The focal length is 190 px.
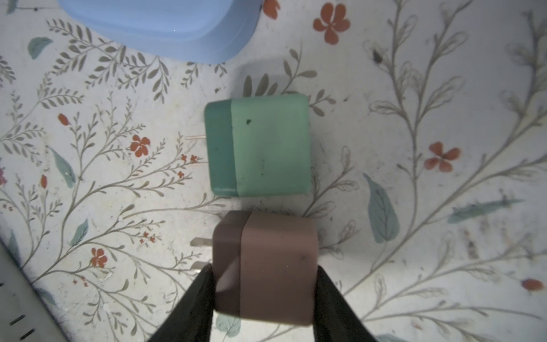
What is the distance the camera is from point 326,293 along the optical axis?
2.87 inches

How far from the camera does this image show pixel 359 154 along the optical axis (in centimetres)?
9.7

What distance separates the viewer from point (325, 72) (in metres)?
0.096

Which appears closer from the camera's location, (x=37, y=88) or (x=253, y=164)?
(x=253, y=164)

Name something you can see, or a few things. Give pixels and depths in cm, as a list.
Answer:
- pink plug (277, 261): 8.0 cm
- tabletop (414, 177): 9.4 cm

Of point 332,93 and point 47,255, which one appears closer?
point 332,93

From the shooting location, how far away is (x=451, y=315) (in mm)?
97

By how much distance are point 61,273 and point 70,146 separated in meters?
0.099

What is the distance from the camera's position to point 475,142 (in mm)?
87

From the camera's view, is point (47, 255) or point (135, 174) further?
point (47, 255)

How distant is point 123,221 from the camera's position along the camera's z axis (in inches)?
5.28

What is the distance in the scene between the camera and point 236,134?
0.081 metres

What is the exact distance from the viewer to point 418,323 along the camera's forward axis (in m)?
0.101

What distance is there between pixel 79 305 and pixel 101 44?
0.610 ft

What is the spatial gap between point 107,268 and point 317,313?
6.01 inches

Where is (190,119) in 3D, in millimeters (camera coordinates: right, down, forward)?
(-43, -26, 114)

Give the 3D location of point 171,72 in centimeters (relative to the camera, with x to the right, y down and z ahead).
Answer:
(-5.4, -5.2, 11.3)

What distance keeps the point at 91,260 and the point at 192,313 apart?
0.134 m
